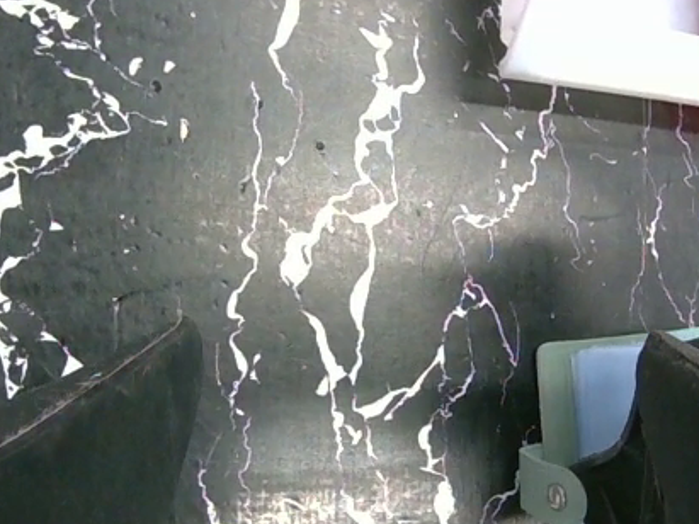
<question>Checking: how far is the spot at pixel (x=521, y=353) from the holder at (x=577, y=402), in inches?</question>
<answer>approx. 1.2 in</answer>
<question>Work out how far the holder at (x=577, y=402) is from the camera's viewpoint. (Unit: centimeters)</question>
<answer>approx. 29.5 cm</answer>
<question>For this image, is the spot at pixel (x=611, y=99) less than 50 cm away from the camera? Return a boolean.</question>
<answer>true</answer>
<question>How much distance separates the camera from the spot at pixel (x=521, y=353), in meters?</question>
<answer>approx. 0.299 m</answer>
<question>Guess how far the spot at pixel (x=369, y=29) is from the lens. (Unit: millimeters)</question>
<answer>approx. 298 mm</answer>
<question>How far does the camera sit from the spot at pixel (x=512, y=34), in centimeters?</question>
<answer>approx. 29.6 cm</answer>
